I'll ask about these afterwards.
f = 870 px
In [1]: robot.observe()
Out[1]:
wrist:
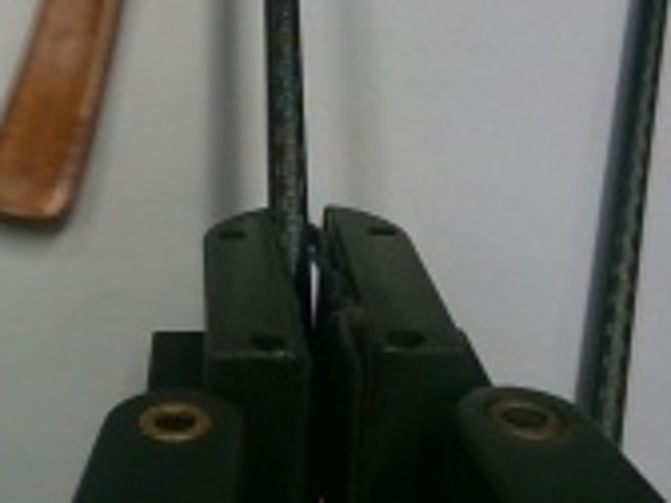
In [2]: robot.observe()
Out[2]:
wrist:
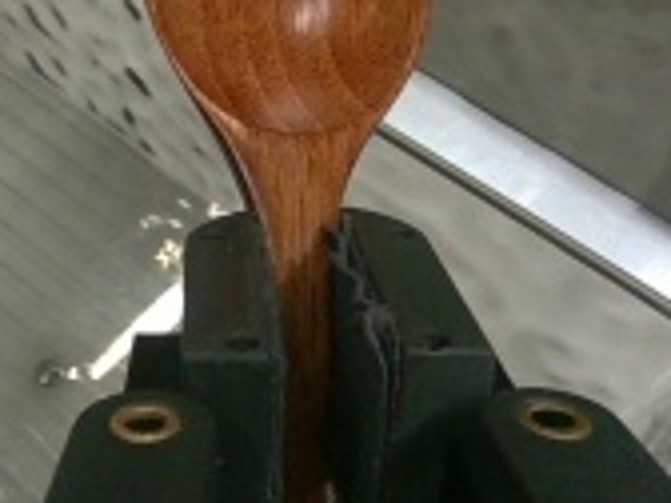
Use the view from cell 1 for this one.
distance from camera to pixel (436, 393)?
8.1 cm.
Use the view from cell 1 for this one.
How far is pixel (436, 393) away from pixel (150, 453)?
2.7 cm.
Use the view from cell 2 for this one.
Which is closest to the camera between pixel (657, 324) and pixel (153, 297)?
Pixel (657, 324).
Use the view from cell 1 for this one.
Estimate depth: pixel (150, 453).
6.7 cm.
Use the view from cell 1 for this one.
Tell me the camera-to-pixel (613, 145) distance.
15.2 cm.
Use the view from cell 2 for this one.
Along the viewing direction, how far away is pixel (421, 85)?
30.9 cm.
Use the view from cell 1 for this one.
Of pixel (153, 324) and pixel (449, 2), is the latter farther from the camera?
Yes.
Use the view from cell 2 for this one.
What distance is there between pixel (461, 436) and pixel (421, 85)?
24.7 cm.
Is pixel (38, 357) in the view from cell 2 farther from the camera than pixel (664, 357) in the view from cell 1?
Yes.
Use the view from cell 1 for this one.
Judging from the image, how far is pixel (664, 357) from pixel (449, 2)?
7.0 cm.
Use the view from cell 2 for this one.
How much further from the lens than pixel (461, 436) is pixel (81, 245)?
18.3 cm.
